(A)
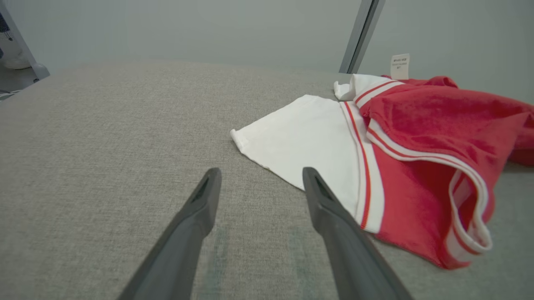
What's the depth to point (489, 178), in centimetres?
~14.1 cm.
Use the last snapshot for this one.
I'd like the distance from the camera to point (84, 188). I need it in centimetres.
~14.6 cm.
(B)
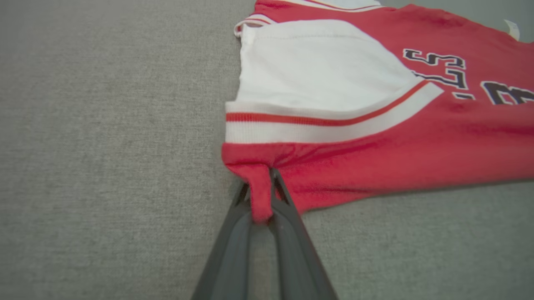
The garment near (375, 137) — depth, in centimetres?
~11.8 cm.
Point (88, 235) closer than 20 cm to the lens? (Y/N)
Y.
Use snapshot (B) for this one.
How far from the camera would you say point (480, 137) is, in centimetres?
~13.3 cm.
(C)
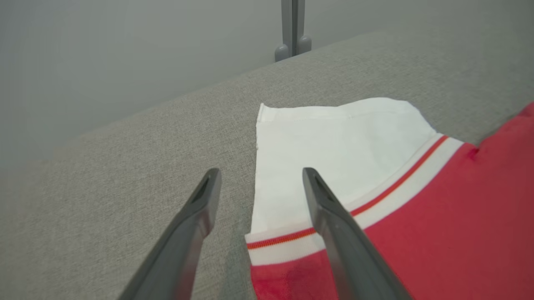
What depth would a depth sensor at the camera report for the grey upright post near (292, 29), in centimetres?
~50.6 cm.
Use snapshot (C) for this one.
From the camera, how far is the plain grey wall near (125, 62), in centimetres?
~40.4 cm.
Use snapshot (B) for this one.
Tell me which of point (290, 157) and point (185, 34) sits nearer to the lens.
Point (290, 157).
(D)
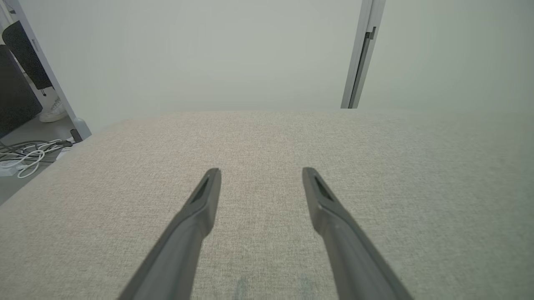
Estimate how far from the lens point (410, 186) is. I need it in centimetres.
~22.3 cm.
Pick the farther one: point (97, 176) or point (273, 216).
Point (97, 176).
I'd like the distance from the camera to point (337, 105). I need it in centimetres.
~71.7 cm.
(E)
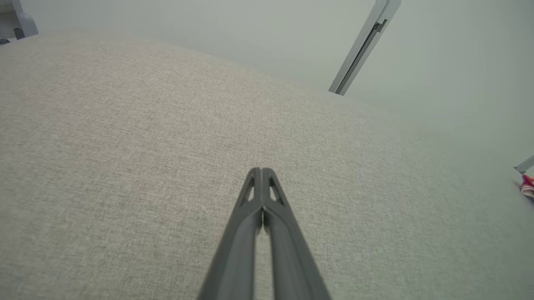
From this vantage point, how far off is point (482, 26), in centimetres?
~53.8 cm.
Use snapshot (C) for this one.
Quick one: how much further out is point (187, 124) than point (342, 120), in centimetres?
~3.5 cm.
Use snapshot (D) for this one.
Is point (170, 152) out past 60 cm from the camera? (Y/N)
N.
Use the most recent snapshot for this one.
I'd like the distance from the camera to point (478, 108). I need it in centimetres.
~70.1 cm.
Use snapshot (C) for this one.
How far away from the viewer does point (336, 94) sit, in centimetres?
~20.4 cm.
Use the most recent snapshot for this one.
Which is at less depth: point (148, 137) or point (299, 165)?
Point (148, 137).
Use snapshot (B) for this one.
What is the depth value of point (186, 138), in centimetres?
~11.6 cm.
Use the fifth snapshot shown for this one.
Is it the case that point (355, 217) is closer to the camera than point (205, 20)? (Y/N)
Y.
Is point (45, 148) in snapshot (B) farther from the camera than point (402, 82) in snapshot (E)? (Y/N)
N.
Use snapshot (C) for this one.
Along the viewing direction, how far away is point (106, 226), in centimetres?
~15.0 cm.
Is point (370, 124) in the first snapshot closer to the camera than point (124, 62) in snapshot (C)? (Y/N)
Y.
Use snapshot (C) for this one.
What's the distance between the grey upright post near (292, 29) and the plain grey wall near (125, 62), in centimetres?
~38.8 cm.
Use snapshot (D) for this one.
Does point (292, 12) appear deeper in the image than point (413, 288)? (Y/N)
Y.
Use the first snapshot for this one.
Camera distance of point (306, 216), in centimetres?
~14.4 cm.
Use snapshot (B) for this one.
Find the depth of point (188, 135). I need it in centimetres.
~11.8 cm.
